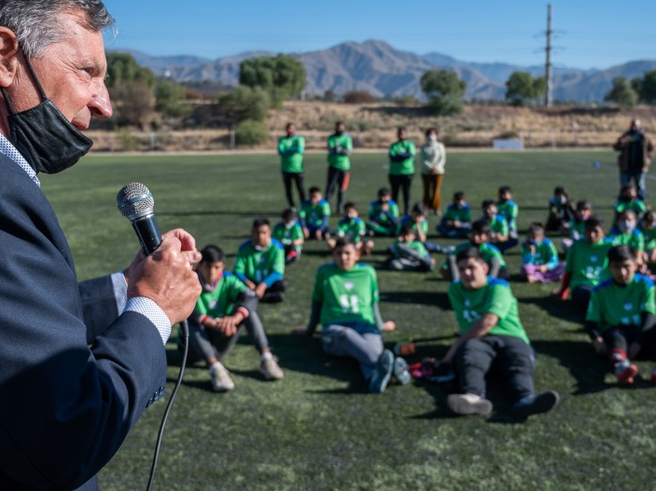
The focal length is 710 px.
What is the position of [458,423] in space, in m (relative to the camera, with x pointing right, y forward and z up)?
(0.83, 4.69, -1.14)

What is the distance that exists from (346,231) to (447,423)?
5.96m

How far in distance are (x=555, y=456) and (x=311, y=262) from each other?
5.81 meters

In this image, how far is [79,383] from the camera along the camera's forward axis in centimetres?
101

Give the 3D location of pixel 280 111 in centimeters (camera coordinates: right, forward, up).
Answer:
(-391, 5788, 1102)

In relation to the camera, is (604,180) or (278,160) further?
(278,160)

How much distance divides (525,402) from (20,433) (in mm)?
4273

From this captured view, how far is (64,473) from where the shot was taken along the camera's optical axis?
1.02m

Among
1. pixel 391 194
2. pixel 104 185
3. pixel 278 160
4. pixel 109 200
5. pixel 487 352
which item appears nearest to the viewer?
pixel 487 352

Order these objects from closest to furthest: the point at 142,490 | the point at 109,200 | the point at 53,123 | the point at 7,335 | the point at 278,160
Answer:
the point at 7,335 → the point at 53,123 → the point at 142,490 → the point at 109,200 → the point at 278,160

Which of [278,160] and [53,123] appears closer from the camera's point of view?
[53,123]

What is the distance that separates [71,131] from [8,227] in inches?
15.4

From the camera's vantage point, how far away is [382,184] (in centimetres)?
2000

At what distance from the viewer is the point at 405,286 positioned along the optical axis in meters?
8.56

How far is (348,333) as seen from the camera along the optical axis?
5.67m

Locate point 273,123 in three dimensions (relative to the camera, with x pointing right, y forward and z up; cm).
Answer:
(-409, 5322, 922)

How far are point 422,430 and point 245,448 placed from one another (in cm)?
112

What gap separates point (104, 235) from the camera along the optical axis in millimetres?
11428

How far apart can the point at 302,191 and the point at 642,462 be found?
10.4 meters

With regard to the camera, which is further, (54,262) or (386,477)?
(386,477)

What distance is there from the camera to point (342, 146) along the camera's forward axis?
45.4 feet

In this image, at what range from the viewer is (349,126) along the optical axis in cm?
5207

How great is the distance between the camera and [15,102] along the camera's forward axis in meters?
1.25
